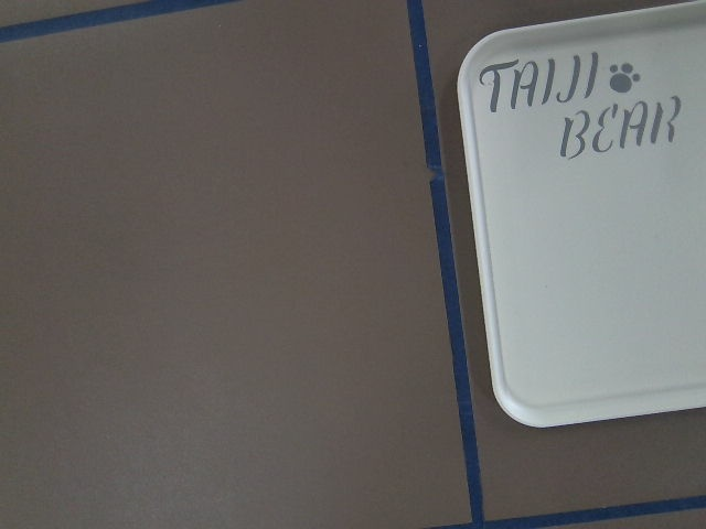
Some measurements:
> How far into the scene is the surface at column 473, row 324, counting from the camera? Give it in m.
0.361 m
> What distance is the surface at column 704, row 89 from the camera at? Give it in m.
0.335 m
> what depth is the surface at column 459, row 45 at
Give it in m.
0.339 m
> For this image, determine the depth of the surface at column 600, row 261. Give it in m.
0.352 m
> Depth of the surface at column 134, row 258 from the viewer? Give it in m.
0.366 m
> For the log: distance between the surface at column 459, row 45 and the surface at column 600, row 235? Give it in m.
0.159 m
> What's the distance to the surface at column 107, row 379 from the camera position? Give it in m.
0.377 m
